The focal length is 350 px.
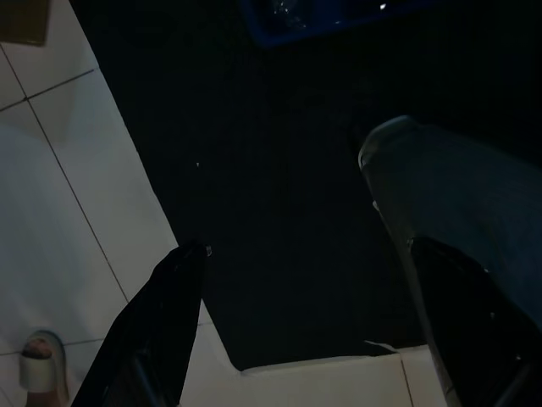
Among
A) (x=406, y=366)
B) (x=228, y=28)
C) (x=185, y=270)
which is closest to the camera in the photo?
(x=185, y=270)

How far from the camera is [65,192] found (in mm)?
755

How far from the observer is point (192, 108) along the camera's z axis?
2.042 ft

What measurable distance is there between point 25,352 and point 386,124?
1067 millimetres

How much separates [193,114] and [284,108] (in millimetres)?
169

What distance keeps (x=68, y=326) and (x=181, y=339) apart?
3.212 feet

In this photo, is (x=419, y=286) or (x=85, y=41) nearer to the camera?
(x=419, y=286)

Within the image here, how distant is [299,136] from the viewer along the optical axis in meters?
0.59

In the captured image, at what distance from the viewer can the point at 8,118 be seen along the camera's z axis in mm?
718

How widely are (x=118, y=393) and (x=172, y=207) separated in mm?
657

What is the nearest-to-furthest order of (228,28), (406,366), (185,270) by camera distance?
1. (185,270)
2. (228,28)
3. (406,366)

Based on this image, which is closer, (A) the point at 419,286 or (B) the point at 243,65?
(A) the point at 419,286

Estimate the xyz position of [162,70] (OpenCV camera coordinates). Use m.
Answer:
(-0.199, -0.238, 0.611)

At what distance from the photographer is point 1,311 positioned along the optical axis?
0.90 meters

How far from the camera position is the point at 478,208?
11.2cm

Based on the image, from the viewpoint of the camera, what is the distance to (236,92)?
0.60 m

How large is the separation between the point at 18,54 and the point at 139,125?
0.912ft

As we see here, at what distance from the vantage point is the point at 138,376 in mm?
65

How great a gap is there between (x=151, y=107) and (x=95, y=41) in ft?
0.49

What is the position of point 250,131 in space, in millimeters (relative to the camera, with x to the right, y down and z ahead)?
(-41, -129, 616)

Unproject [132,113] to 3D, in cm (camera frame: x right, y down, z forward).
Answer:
(-26.6, -17.2, 64.8)

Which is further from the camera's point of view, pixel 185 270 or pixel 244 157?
pixel 244 157

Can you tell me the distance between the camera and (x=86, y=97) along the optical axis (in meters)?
0.67
